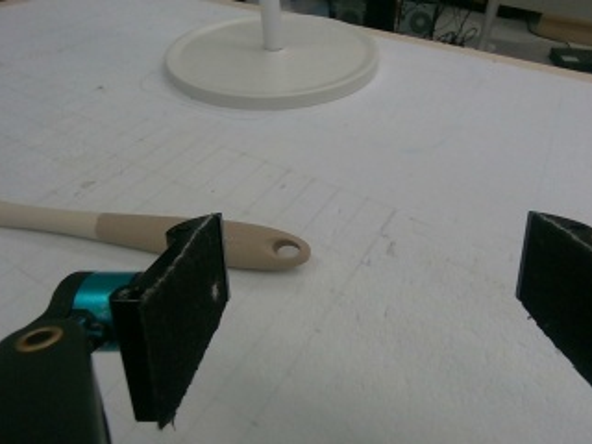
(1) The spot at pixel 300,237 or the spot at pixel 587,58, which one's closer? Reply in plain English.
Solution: Of the spot at pixel 587,58 and the spot at pixel 300,237, the one in front from the camera's view is the spot at pixel 300,237.
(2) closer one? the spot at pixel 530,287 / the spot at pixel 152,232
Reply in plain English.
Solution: Between the spot at pixel 530,287 and the spot at pixel 152,232, the one closer to the camera is the spot at pixel 530,287.
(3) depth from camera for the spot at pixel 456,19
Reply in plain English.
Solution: The spot at pixel 456,19 lies at roughly 83.1 inches from the camera.
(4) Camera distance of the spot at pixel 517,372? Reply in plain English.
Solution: The camera is separated from the spot at pixel 517,372 by 6.5 inches.
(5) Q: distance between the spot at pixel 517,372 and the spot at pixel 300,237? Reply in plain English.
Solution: distance from the spot at pixel 517,372 to the spot at pixel 300,237 is roughly 4.9 inches
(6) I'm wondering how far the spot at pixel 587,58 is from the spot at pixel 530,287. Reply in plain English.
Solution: The Euclidean distance from the spot at pixel 530,287 to the spot at pixel 587,58 measures 90.7 inches.
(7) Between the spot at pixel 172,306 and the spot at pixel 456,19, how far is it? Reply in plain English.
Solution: The 3D distance between the spot at pixel 456,19 and the spot at pixel 172,306 comes to 98.1 inches.
